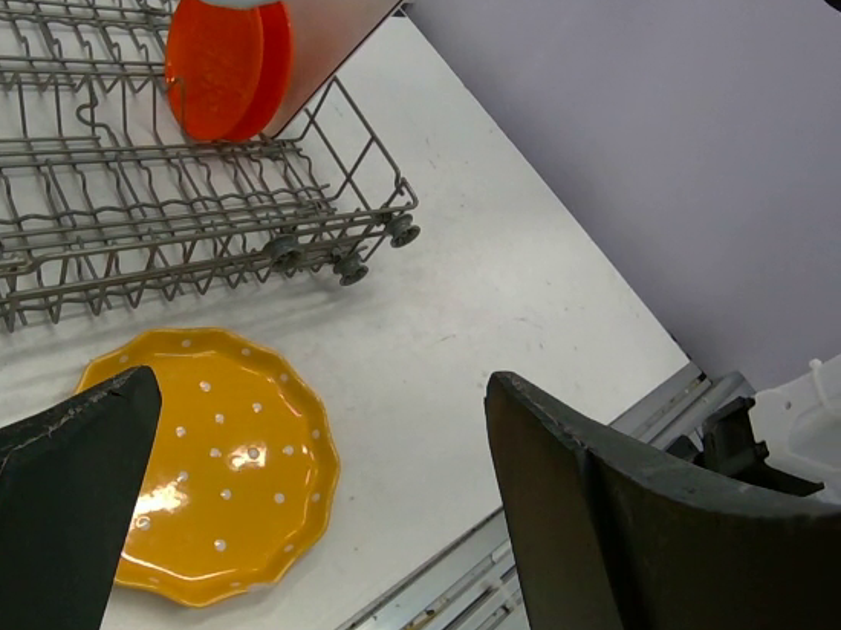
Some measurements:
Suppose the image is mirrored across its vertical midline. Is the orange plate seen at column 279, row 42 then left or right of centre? right
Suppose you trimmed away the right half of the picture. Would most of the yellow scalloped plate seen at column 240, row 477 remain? yes
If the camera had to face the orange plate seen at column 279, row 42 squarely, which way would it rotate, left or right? left
